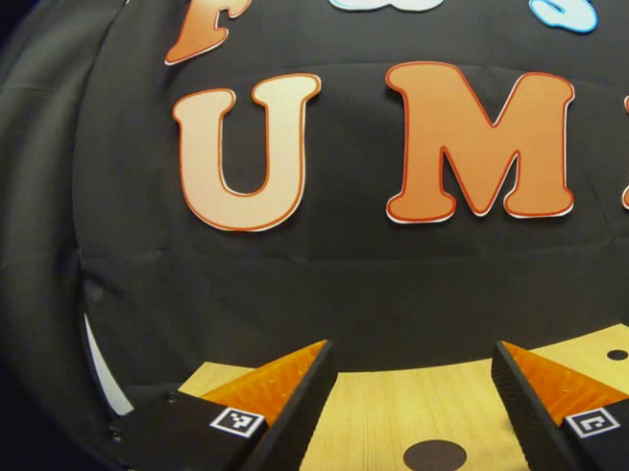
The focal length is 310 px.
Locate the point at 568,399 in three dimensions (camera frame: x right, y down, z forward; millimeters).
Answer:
(76, 67, 62)

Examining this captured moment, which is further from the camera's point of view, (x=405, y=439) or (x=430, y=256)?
(x=430, y=256)

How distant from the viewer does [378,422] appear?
1.523 ft

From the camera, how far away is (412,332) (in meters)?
0.58

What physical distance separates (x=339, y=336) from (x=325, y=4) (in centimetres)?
79.8

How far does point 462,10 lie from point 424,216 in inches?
20.25

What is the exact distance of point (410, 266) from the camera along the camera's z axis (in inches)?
21.62

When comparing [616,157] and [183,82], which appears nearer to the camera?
[616,157]

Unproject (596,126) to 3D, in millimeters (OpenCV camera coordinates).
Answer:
(577, -265, 402)

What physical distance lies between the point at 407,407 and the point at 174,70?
973 mm

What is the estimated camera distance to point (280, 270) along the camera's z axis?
60.4cm

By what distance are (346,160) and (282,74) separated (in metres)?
0.24

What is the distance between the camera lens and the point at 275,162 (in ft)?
1.84

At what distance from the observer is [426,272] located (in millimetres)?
545

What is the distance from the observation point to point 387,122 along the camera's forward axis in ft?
1.65

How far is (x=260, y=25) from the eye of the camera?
0.53 m

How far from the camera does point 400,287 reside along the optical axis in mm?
561

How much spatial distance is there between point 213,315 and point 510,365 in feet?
2.18

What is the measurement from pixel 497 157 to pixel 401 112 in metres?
0.20

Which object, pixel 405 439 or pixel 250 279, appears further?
pixel 250 279

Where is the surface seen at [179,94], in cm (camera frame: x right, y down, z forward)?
(-34.6, -34.5, 60.0)
